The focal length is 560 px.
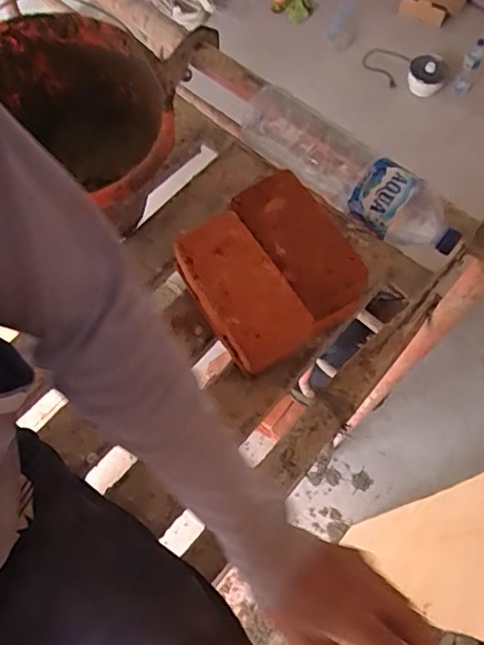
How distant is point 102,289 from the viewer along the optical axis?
36.8cm

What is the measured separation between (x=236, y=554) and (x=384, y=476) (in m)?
1.86

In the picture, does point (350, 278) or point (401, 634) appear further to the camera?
point (350, 278)

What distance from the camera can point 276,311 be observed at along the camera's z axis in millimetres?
553

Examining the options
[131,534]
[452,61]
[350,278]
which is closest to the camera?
[131,534]

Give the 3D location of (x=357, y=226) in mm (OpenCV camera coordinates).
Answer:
(144, -120, 695)

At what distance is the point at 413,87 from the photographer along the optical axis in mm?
2610

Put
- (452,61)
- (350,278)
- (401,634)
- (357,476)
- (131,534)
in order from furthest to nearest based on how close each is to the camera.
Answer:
(452,61) → (357,476) → (350,278) → (131,534) → (401,634)

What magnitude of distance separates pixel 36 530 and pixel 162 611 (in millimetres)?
122

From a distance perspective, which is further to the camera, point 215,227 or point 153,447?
point 215,227

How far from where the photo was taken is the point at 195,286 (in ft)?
1.91

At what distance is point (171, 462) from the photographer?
40.6cm

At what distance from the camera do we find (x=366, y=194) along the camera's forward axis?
2.163ft

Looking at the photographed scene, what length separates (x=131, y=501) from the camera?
0.56m

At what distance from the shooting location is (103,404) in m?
0.41

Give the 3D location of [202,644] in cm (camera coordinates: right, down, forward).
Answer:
(-3.3, 26.6, 44.9)

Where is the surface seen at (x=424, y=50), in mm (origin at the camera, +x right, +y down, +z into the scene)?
(832, -1241, 2571)

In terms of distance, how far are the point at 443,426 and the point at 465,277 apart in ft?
5.32

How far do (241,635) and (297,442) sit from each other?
19.1cm

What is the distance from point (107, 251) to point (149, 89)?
11.05 inches

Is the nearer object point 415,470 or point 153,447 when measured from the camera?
point 153,447

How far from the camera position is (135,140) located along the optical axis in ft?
2.17

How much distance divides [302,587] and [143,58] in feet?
1.67
